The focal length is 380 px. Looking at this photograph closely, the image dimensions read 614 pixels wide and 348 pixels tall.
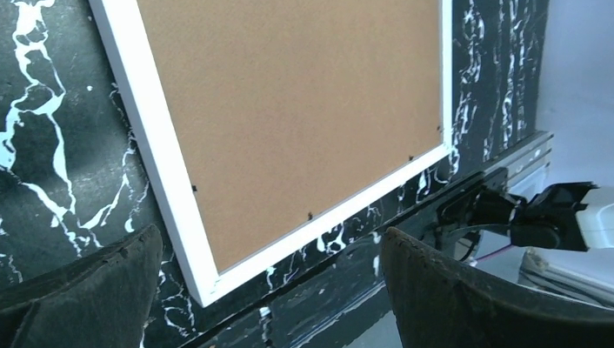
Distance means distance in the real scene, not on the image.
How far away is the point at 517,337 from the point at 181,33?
0.225m

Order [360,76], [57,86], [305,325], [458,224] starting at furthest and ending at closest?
[458,224] > [305,325] > [360,76] > [57,86]

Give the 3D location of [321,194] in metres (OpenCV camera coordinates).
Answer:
(0.012, 0.018, 0.335)

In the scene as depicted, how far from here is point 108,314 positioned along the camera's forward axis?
9.4 centimetres

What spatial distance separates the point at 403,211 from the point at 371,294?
10.8 cm

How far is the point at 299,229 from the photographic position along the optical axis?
32.2 cm

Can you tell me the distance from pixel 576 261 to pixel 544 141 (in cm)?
25.9

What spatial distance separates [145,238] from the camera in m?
0.123

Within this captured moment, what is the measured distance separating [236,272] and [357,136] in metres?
0.164

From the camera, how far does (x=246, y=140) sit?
0.272 m

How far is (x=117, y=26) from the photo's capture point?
0.645 ft

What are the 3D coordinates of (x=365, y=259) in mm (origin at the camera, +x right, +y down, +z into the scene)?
(67, 100, 443)

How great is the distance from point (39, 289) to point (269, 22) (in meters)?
0.235

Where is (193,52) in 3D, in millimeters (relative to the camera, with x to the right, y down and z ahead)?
(-72, -76, 233)

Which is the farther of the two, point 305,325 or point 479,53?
point 479,53

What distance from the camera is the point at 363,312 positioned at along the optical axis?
45.7 centimetres

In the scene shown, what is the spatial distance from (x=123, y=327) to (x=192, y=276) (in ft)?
0.527

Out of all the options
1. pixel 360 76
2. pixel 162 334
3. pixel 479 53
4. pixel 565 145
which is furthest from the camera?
pixel 565 145

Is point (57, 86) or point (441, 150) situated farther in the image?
point (441, 150)

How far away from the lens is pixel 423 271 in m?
0.107

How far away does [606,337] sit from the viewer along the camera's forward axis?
0.050 metres

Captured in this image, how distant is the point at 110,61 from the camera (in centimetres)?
21.6

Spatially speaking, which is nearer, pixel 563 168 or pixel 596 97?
pixel 596 97
